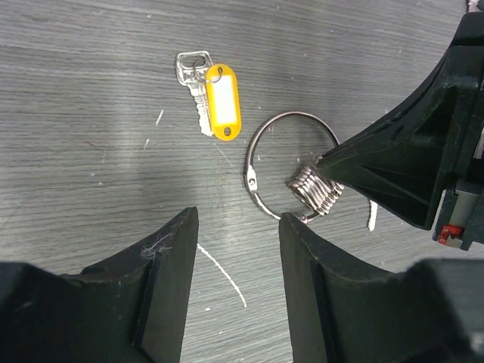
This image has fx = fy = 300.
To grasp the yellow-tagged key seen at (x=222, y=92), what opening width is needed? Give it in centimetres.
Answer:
2.0 centimetres or so.
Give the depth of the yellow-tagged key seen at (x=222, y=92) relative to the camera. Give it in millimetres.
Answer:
Looks like 191 millimetres.
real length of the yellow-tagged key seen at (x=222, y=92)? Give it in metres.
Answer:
0.048 metres.
